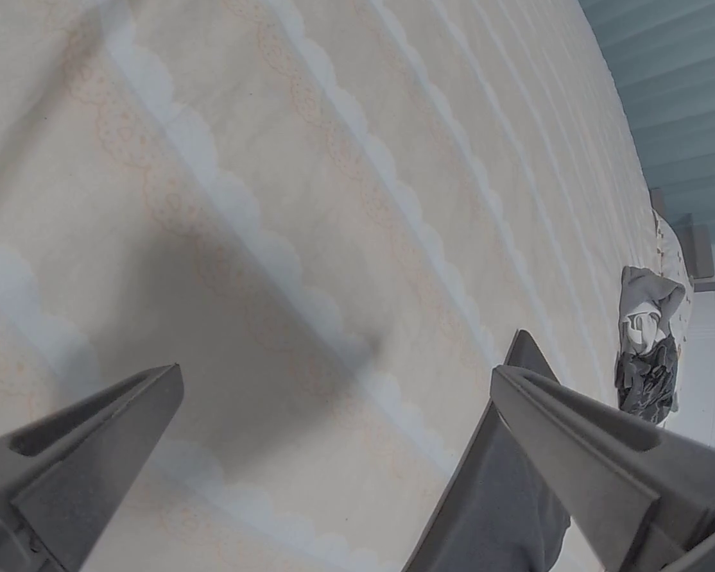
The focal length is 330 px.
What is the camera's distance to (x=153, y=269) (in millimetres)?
99

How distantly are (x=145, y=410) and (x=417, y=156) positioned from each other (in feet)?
0.566

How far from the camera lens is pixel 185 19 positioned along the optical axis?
0.094m

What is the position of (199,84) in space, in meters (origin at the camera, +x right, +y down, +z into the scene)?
(-0.060, -0.074, 0.102)

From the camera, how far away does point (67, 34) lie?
0.067 metres

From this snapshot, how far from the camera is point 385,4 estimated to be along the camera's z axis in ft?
0.532

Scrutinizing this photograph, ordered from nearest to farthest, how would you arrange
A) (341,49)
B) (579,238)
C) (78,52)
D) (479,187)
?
(78,52)
(341,49)
(479,187)
(579,238)

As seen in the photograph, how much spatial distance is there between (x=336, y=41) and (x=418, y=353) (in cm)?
17.1

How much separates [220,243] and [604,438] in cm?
12.1

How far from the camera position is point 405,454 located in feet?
0.585

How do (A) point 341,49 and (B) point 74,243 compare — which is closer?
(B) point 74,243

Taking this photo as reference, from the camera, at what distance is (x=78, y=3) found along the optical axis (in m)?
0.066

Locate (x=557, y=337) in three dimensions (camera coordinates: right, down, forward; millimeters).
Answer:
(197, 58, 311)

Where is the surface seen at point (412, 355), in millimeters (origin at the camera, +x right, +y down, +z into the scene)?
(29, 37, 179)

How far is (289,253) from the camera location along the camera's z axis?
5.16 inches

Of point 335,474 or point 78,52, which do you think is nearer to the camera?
point 78,52

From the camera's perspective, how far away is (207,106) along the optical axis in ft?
0.344

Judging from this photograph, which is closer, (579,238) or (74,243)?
(74,243)

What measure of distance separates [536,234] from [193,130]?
282 mm

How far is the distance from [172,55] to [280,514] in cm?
19.0

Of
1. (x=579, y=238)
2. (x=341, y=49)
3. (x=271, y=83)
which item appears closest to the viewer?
(x=271, y=83)

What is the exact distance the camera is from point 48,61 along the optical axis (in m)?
0.065

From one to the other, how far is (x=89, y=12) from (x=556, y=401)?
0.616ft
